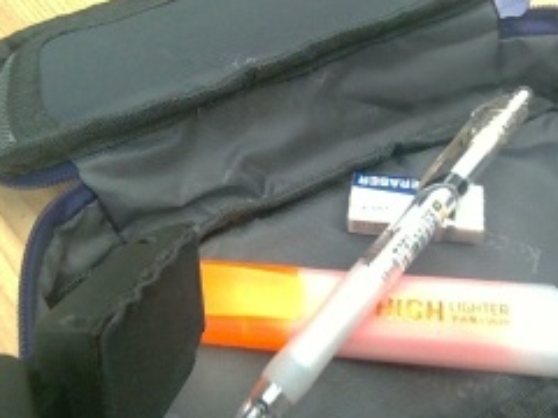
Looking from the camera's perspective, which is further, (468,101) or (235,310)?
(468,101)

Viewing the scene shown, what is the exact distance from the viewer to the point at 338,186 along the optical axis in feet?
0.579

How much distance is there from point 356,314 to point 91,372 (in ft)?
0.256

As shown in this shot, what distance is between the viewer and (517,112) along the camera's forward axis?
164mm

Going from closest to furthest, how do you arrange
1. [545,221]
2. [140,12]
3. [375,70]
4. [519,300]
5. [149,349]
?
[149,349] < [519,300] < [545,221] < [375,70] < [140,12]

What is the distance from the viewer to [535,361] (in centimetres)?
12.5

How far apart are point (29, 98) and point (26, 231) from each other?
4.6cm

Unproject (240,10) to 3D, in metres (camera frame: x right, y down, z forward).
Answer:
(-0.014, -0.077, 0.202)

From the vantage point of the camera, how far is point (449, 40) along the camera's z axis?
0.575ft

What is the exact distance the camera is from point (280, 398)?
118 mm

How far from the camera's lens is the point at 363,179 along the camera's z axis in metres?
0.164

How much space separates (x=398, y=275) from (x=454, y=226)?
0.030m

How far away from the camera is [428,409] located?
134 millimetres

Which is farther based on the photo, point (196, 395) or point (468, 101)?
point (468, 101)

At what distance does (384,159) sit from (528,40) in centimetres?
6.9

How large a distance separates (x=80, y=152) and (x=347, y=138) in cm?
8.8

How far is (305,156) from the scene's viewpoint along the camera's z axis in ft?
0.598

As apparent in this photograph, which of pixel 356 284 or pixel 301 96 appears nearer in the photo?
pixel 356 284

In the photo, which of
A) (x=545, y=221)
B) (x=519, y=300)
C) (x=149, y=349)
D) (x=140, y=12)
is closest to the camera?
(x=149, y=349)

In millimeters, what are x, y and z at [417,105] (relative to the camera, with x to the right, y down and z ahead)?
(52, -39, 185)

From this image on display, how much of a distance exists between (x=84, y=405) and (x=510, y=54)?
0.579 ft

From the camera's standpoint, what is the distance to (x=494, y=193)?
0.542 ft

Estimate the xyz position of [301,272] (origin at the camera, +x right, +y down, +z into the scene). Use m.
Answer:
(0.007, 0.019, 0.148)
